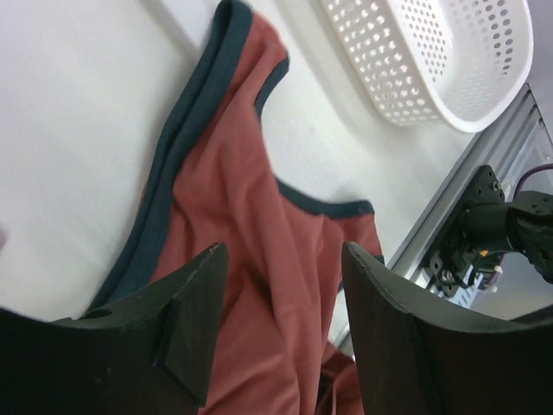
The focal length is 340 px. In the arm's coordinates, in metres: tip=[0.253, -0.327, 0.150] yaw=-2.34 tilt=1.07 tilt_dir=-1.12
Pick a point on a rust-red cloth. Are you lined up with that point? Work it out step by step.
Rust-red cloth: at (273, 352)
Where the gripper would land if lowered vertically: (192, 247)
Error right in the picture ≈ 0.045 m
Error up in the picture ≈ -0.074 m
Picture right, in the arm's axes = (cos(yaw), sin(yaw)) = (cos(-2.34), sin(-2.34)) = (-0.696, -0.718)
Picture up, in the arm's axes = (-sin(yaw), cos(yaw)) = (0.718, -0.696)
Move = error right * picture right + error up * picture up = 0.045 * (-0.696, -0.718) + (-0.074) * (0.718, -0.696) = (-0.084, 0.019) m
New position = tip + move = (0.253, -0.327) + (-0.084, 0.019) = (0.169, -0.308) m
Length of the move = sqrt((-0.084)^2 + 0.019^2) = 0.086 m
Lined up (within 0.02 m)? 0.086 >= 0.02, so no
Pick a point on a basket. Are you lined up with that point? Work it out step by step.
Basket: at (435, 60)
Where the gripper would land if lowered vertically: (192, 247)
Error right in the picture ≈ 0.308 m
Error up in the picture ≈ 0.238 m
Picture right, in the arm's axes = (cos(yaw), sin(yaw)) = (cos(-2.34), sin(-2.34)) = (-0.696, -0.718)
Picture up, in the arm's axes = (-sin(yaw), cos(yaw)) = (0.718, -0.696)
Move = error right * picture right + error up * picture up = 0.308 * (-0.696, -0.718) + 0.238 * (0.718, -0.696) = (-0.043, -0.387) m
New position = tip + move = (0.253, -0.327) + (-0.043, -0.387) = (0.210, -0.714) m
Length of the move = sqrt((-0.043)^2 + (-0.387)^2) = 0.389 m
Lined up (within 0.02 m)? 0.389 >= 0.02, so no
